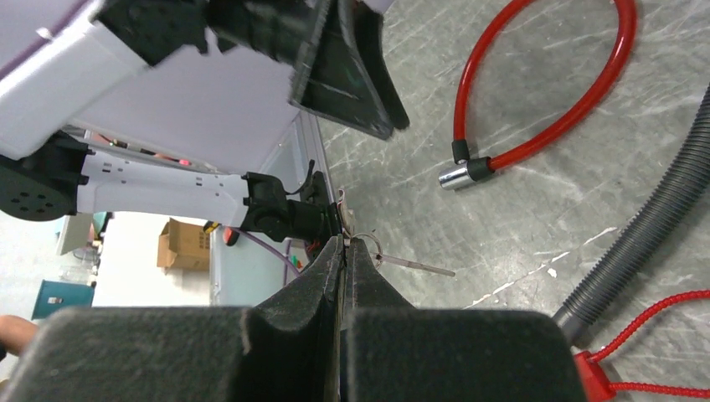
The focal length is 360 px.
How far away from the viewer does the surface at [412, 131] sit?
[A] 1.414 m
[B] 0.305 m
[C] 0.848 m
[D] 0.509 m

D

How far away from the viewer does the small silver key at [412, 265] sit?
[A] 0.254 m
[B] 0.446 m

B

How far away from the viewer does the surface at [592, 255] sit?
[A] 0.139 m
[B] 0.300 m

B

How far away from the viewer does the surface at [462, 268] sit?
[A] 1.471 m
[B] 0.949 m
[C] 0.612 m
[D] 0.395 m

D

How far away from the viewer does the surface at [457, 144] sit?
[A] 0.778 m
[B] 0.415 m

B

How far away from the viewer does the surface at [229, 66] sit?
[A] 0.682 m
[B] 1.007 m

A

